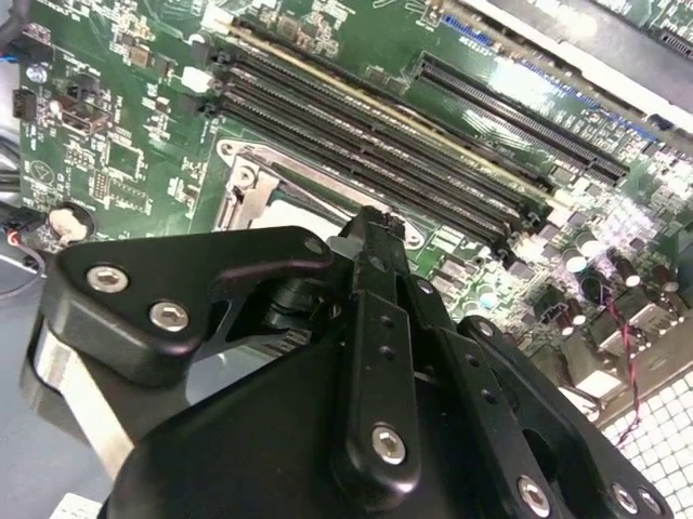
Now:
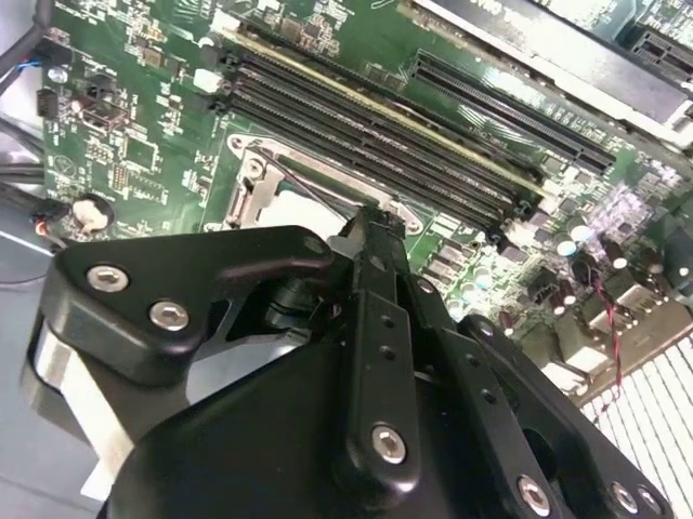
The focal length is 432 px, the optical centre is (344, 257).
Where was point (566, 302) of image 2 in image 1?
[575, 322]
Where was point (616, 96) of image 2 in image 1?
[651, 88]
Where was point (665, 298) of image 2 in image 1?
[680, 319]
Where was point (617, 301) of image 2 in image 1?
[630, 321]
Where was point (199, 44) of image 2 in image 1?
[189, 42]
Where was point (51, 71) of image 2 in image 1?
[29, 70]
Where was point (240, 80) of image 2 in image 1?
[232, 81]
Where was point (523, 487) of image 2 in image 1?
on the gripper
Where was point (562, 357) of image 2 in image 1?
[571, 381]
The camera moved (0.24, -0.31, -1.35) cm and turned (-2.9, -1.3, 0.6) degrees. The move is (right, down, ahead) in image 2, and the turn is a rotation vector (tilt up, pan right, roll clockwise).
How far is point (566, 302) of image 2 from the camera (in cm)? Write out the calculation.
Match in image 1: (575, 322)
Lens distortion: small
Corrected for the turn = (575, 322) rotated by (2.9, 1.3, -0.6) degrees = (587, 298)
Disparity in x = 587 − 566 = 21 px
Pixels from centre = 587 − 344 = 243 px
Depth = (focal length × move right − pixels from centre × move ahead) ÷ disparity = (432 × 0.24 − 243 × (-1.35)) ÷ 21 = (103.68 − (-328.05)) ÷ 21 = 431.73 ÷ 21 = 20.6 cm
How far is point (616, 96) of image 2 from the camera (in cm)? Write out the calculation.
Match in image 1: (651, 88)
Lens distortion: small
Corrected for the turn = (651, 88) rotated by (2.9, 1.3, -0.6) degrees = (671, 56)
Disparity in x = 671 − 616 = 55 px
Pixels from centre = 671 − 344 = 327 px
Depth = (focal length × move right − pixels from centre × move ahead) ÷ disparity = (432 × 0.24 − 327 × (-1.35)) ÷ 55 = (103.68 − (-441.45)) ÷ 55 = 545.13 ÷ 55 = 9.9 cm
